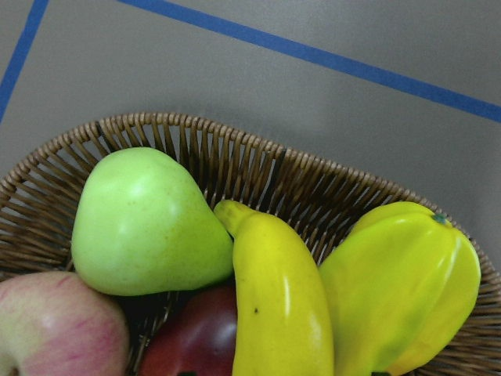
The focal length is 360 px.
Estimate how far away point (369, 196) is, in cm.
19.4
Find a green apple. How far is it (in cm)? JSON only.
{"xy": [149, 235], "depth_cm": 15.8}
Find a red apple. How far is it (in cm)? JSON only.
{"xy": [193, 344], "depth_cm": 16.2}
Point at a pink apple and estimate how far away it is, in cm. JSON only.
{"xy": [63, 329], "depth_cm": 15.8}
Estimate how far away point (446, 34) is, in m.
0.238
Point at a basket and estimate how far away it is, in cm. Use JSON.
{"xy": [318, 195], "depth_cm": 20.4}
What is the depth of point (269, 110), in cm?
23.8
